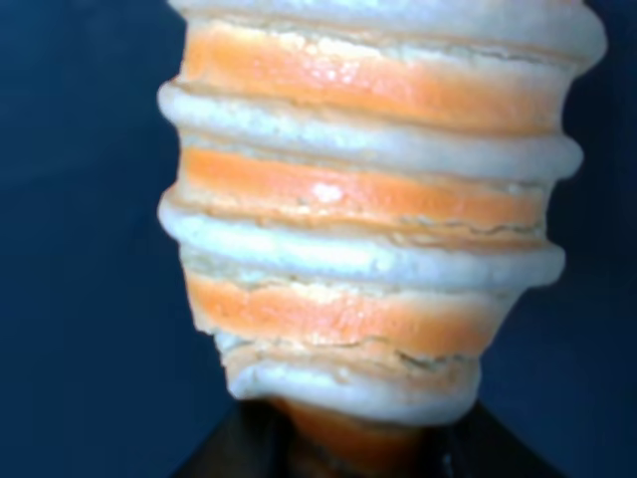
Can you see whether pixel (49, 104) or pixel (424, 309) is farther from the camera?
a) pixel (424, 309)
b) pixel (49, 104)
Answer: b
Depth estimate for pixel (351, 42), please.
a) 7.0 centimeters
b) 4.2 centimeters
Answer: a
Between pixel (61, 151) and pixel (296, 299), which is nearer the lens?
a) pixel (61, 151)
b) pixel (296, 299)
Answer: b
